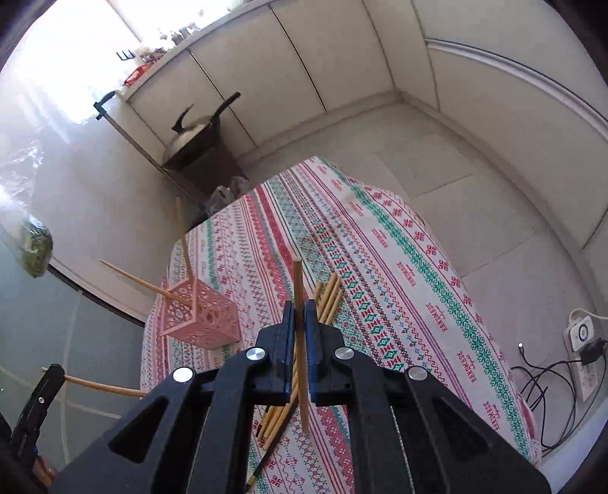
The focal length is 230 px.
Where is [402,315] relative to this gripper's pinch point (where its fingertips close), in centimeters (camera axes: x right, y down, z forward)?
(12.1, 4.0, 12.2)

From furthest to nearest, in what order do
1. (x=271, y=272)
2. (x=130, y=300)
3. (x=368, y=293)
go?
(x=130, y=300), (x=271, y=272), (x=368, y=293)

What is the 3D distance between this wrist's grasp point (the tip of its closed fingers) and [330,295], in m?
0.179

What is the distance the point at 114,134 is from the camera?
653mm

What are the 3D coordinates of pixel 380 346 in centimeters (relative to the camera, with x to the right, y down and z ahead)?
(9.3, 10.9, 24.2)

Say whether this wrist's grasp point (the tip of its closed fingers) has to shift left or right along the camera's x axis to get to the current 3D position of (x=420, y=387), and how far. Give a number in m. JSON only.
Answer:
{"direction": "right", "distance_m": 0.037}

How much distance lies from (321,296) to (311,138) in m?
1.026

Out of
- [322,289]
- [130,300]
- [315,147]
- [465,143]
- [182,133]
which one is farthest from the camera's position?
[315,147]

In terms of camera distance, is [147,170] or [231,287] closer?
[231,287]

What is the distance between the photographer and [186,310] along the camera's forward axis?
32.9 cm

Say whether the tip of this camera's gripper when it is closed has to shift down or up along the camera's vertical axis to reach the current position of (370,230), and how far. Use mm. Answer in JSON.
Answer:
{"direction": "up", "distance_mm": 67}

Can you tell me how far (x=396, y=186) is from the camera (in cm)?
70.4

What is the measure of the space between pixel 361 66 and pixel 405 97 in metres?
0.273

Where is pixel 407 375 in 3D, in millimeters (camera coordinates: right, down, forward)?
(36, 41, 64)

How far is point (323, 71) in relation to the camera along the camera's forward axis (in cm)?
85.0

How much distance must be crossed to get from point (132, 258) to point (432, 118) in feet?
4.410

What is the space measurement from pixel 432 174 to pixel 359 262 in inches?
22.25

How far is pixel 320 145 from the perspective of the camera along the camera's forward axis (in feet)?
3.405

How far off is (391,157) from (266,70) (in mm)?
674

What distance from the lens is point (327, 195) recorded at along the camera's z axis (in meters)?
0.407

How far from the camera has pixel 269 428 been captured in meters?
0.230

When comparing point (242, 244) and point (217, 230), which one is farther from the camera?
point (217, 230)

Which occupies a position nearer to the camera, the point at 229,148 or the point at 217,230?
the point at 217,230

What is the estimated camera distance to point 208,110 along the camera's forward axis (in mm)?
911

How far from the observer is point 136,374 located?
0.408 meters

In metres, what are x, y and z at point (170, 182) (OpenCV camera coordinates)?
(-0.625, -0.331, 0.968)

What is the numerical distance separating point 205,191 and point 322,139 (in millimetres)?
614
